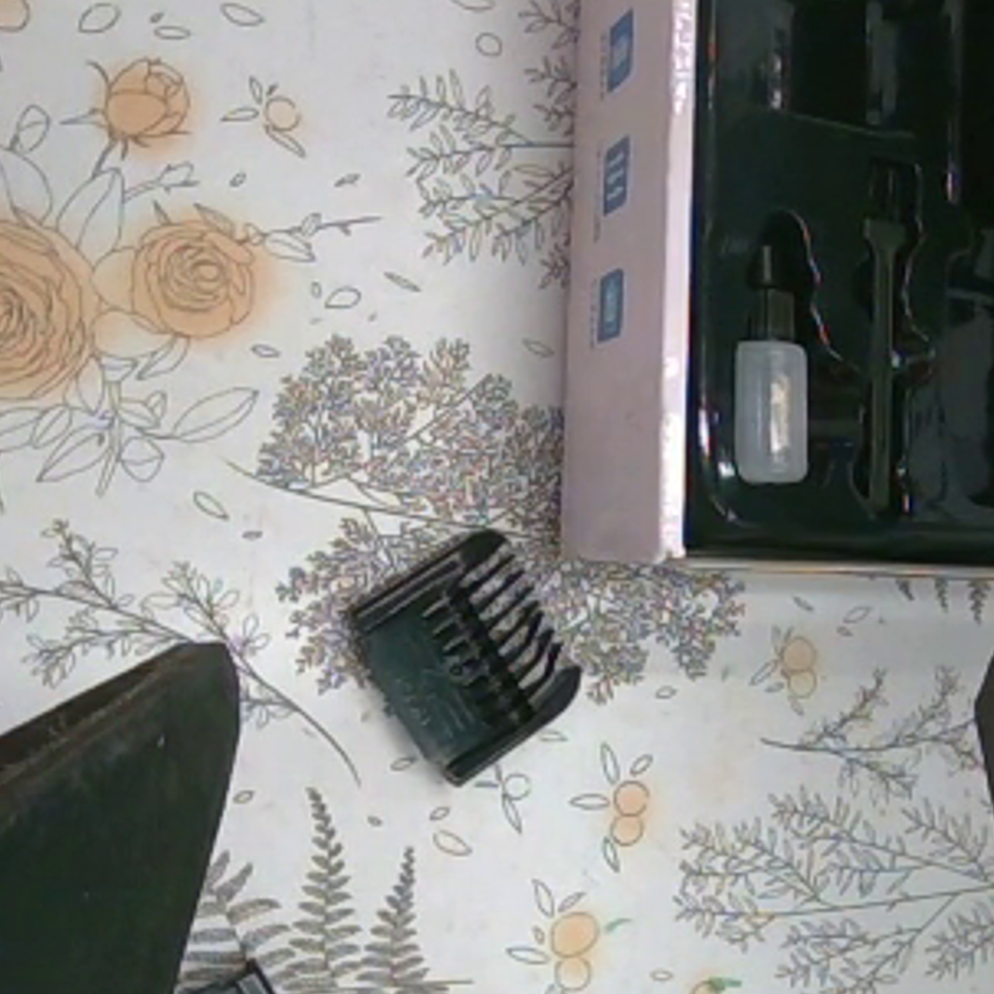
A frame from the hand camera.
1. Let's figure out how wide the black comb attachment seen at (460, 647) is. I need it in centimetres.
That'd be about 4.3 centimetres.
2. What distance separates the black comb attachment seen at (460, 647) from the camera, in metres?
That's 0.303 metres.
